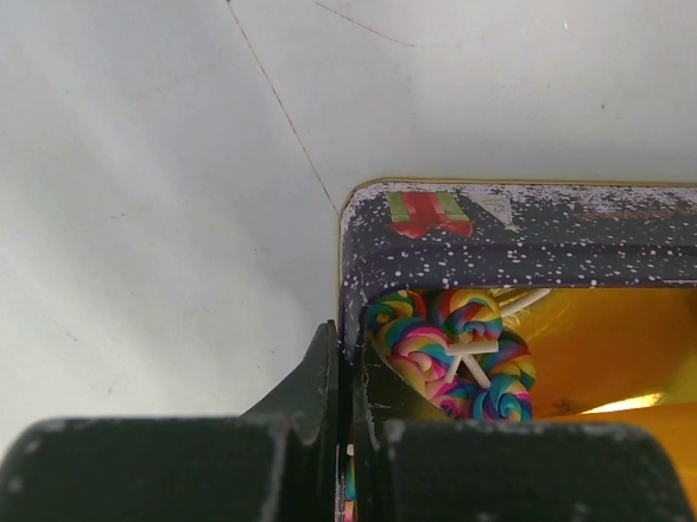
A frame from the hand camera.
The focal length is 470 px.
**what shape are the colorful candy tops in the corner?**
they're round swirls, like spirals.

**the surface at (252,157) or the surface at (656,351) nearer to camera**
surface at (252,157)

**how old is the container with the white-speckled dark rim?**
i can't tell its age from the photo.

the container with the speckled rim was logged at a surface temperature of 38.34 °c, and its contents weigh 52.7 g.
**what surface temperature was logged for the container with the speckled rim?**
38.34 °c

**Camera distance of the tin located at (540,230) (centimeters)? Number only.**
10.6

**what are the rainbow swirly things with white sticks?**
small lollipops

